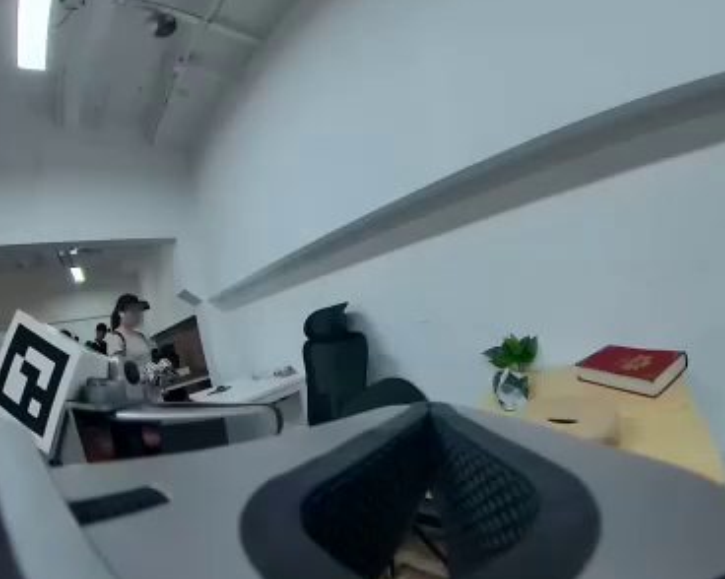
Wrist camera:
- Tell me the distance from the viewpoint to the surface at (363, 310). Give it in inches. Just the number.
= 62.9
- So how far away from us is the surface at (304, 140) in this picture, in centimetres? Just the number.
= 156.8
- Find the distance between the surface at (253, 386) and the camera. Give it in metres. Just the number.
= 2.075
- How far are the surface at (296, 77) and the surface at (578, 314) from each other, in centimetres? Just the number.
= 197.9
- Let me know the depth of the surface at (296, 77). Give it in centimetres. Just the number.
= 160.5
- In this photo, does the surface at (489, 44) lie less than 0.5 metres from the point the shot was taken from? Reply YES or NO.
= NO
